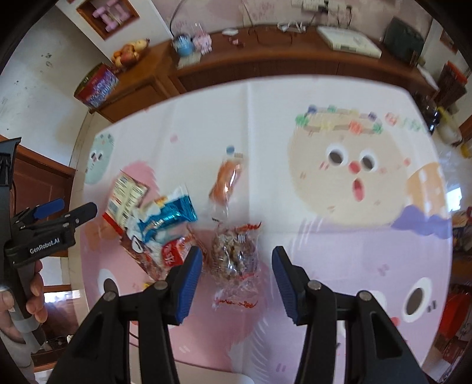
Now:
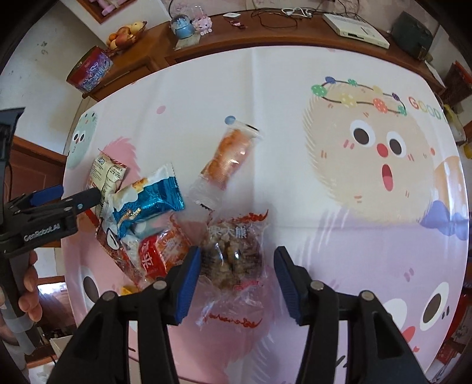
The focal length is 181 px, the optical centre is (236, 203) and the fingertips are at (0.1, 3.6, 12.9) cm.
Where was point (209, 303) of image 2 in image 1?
[219, 291]
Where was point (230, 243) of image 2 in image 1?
[234, 247]
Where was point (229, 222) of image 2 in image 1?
[232, 231]
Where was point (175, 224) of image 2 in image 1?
[190, 231]
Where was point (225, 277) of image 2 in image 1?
[231, 271]
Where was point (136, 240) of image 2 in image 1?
[158, 244]
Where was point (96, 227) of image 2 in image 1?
[120, 235]
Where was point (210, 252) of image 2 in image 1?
[220, 253]
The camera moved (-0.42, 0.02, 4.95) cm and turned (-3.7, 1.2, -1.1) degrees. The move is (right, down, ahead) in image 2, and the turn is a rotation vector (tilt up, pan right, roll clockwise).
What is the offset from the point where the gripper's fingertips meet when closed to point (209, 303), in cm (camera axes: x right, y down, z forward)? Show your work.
Match in image 1: (219, 291)
Lens distortion: too large to triangulate
Depth by eye ≈ 13.9 cm
Right of the camera ≈ -2.4 cm
Down from the camera ≈ 8.7 cm
From the fingertips = (right, down, depth) − fingertips = (-2.4, 8.7, 13.9) − (0.1, 3.6, 12.9) = (-2.5, 5.1, 1.0) cm
Between the fingers? no
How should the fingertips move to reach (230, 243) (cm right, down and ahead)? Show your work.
Match in image 1: (234, 247)
Lens distortion: small
With the camera's turn undone = (234, 247) rotated by (3.7, -1.2, 1.1) degrees = (230, 235)
Parallax in y = 235 − 243 = -8 px, too small to triangulate
Depth by eye ≈ 11.8 cm
Right of the camera = (x − centre x) × depth ÷ focal length = (230 − 236) × 11.8 ÷ 181 = -0.4 cm
Down from the camera = (y − centre y) × depth ÷ focal length = (243 − 203) × 11.8 ÷ 181 = 2.6 cm
From the fingertips = (right, down, depth) − fingertips = (-0.4, 2.6, 11.8) − (0.1, 3.6, 12.9) = (-0.5, -1.0, -1.1) cm
Between the fingers? maybe
